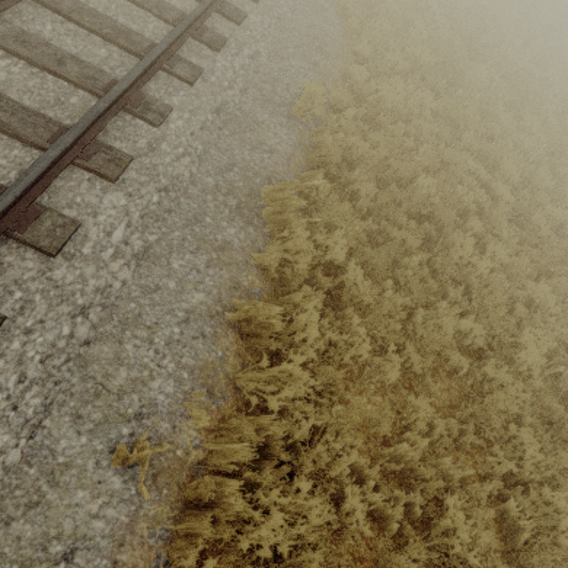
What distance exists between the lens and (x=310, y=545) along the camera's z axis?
3.81m

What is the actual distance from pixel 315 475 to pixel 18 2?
20.0 feet

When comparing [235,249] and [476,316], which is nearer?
[235,249]

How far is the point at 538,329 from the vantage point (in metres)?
6.87

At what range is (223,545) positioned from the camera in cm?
385

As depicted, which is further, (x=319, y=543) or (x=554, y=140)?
(x=554, y=140)

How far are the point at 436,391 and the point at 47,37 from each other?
612 centimetres

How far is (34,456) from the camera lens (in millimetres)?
3349

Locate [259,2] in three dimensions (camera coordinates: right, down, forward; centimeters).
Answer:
(-36, -489, 852)

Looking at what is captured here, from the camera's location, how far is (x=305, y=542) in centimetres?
385

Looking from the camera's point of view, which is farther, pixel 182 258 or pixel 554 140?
pixel 554 140

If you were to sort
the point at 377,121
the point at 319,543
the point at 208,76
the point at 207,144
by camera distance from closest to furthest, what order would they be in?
the point at 319,543 < the point at 207,144 < the point at 208,76 < the point at 377,121

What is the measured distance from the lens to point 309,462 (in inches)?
170

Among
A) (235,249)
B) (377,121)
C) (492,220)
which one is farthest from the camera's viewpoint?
(377,121)

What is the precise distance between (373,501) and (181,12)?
22.9 ft

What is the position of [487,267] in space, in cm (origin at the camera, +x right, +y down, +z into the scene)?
(330, -26, 722)

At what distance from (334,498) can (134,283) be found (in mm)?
2800

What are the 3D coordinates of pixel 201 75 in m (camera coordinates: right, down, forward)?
(-1.04, -2.75, 6.52)

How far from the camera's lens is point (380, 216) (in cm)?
710

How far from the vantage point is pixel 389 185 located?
8.14 meters

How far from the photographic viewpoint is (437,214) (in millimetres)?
7246

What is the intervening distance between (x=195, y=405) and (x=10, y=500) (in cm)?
140

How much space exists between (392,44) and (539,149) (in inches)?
177
